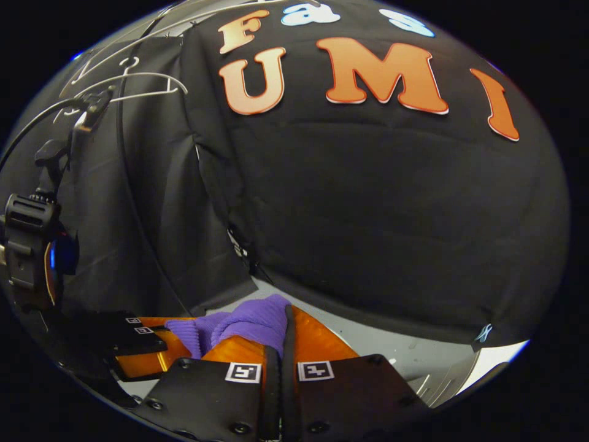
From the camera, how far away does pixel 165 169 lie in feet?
2.611

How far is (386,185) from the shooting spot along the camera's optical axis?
0.575 metres

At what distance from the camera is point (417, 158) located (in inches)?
19.43

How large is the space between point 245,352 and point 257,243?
87.2 centimetres

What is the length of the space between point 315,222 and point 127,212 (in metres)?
0.828

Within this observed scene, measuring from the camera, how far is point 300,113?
1.917 feet

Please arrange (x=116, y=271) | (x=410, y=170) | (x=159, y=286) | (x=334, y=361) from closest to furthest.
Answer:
(x=334, y=361) < (x=410, y=170) < (x=116, y=271) < (x=159, y=286)

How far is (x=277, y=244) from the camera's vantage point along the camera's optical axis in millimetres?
877

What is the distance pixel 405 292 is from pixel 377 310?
0.602 ft

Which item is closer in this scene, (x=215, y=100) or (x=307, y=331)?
(x=307, y=331)

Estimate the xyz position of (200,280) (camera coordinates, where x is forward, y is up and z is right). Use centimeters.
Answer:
(81.6, -31.7, -43.6)

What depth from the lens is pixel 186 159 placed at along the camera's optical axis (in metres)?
0.839

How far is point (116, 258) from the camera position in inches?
24.41

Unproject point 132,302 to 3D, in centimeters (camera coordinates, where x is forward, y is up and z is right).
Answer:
(65.1, -46.3, -79.5)

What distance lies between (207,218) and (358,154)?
2.505ft

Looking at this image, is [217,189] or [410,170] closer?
[410,170]

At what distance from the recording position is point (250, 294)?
0.853m

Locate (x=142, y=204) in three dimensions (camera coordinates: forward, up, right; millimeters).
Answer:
(722, 96, -705)

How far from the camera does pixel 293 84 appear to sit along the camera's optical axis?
53.1 centimetres

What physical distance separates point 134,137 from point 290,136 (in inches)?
28.47

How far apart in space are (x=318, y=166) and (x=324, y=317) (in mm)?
685

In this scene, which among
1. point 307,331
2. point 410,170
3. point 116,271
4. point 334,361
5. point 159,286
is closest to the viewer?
point 334,361

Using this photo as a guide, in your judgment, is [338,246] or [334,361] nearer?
[334,361]
